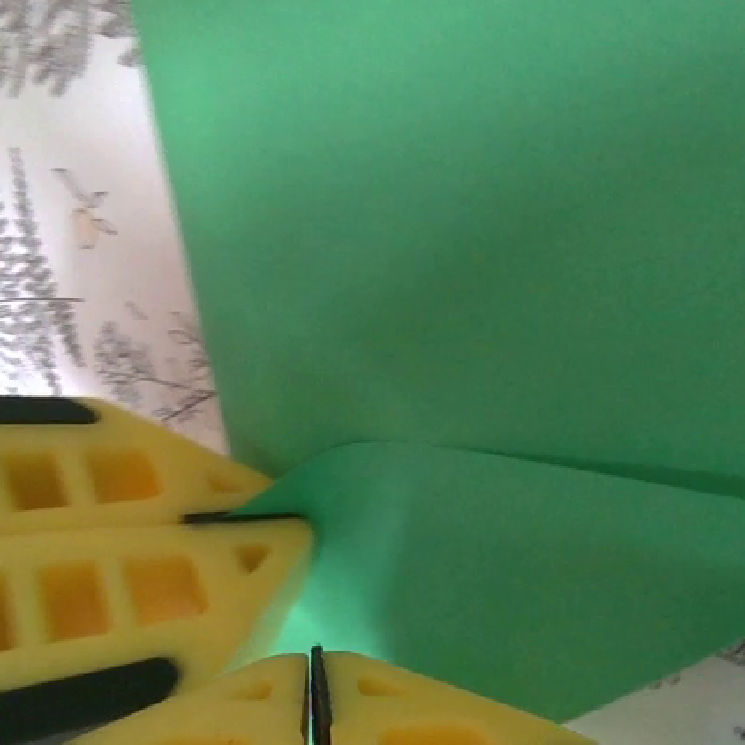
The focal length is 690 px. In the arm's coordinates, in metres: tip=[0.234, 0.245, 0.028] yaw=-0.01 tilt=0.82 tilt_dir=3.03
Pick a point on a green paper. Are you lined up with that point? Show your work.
Green paper: pixel (551, 226)
Where the gripper would land if it went straight down: (389, 631)
Error right in the picture ≈ 0.017 m
Error up in the picture ≈ 0.059 m
Picture right, in the arm's axes = (cos(yaw), sin(yaw)) = (cos(-0.01), sin(-0.01)) = (1.000, -0.010)
Picture up, in the arm's axes = (-sin(yaw), cos(yaw)) = (0.010, 1.000)
Move = error right × picture right + error up × picture up = 0.017 × (1.000, -0.010) + 0.059 × (0.010, 1.000) = (0.018, 0.059) m
Goal = tip + move = (0.234, 0.245) + (0.018, 0.059) = (0.252, 0.304) m
Distance to move = √(0.018² + 0.059²) = 0.062 m
Lined up (within 0.02 m)? 0.062 ≥ 0.02, so no
